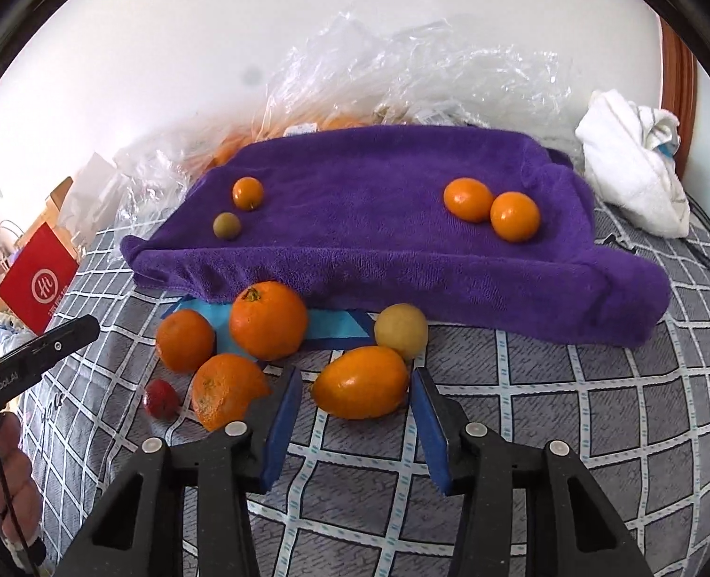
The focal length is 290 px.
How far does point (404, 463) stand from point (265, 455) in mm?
67

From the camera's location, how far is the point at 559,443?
0.196ft

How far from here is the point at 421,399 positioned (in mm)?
95

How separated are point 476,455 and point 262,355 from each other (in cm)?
11.2

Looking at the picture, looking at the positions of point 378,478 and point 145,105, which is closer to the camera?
point 378,478

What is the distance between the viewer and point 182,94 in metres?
0.383

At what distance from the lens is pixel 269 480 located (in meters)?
0.063

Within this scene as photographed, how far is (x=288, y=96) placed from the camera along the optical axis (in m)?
0.343

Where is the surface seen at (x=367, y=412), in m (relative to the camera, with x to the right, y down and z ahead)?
(0.005, 0.050, 0.110)

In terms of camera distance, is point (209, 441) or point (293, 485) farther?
point (293, 485)

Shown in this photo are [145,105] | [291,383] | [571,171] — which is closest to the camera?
[291,383]

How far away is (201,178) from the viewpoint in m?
0.273

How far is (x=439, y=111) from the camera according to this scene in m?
0.277

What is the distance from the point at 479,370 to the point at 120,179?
26.76 inches

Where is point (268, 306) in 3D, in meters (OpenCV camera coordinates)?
(-0.042, 0.009, 0.137)

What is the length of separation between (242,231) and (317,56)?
0.911ft

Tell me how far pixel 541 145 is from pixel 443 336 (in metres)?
0.222

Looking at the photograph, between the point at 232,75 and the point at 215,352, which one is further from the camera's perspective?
the point at 232,75

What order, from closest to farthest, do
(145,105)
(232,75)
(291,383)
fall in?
1. (291,383)
2. (232,75)
3. (145,105)

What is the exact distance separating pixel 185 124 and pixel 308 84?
28.8cm

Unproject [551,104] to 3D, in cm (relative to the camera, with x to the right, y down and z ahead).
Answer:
(25.4, -24.3, 25.3)

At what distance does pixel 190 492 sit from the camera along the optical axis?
103 millimetres

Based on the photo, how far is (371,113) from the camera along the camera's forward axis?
1.101 ft
